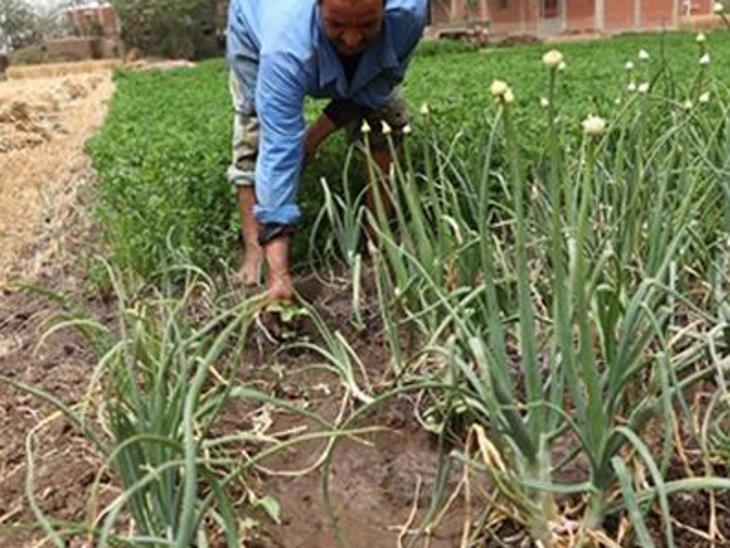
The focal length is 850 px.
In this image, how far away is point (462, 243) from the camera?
1957 millimetres

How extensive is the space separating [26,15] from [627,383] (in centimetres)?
5428

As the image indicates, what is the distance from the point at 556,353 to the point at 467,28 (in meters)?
39.4

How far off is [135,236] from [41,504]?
1.31 metres

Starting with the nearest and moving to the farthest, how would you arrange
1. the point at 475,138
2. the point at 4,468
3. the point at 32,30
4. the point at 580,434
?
the point at 580,434
the point at 4,468
the point at 475,138
the point at 32,30

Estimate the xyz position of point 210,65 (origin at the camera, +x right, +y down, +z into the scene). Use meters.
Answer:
(-4.23, -5.72, 22.98)

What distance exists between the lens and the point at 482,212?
162 centimetres

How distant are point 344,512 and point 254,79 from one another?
186 centimetres

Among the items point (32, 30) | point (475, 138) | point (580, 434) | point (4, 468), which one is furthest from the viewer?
point (32, 30)

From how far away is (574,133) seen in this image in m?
3.19

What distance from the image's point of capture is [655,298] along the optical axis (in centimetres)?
160

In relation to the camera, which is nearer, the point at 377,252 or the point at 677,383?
the point at 677,383

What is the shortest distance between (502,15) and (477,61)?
101 feet

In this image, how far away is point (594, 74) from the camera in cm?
726

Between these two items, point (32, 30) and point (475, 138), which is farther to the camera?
point (32, 30)

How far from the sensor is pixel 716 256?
209cm

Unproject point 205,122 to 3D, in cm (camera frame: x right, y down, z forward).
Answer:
(-92, -87, 479)

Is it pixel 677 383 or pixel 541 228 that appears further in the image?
pixel 541 228

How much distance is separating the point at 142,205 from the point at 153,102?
5089mm

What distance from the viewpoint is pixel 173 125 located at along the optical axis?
4580 mm

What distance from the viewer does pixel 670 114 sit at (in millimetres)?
2663

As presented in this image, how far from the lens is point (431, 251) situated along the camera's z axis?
202 cm

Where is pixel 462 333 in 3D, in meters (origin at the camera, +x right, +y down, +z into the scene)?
(0.17, 0.11, 1.53)
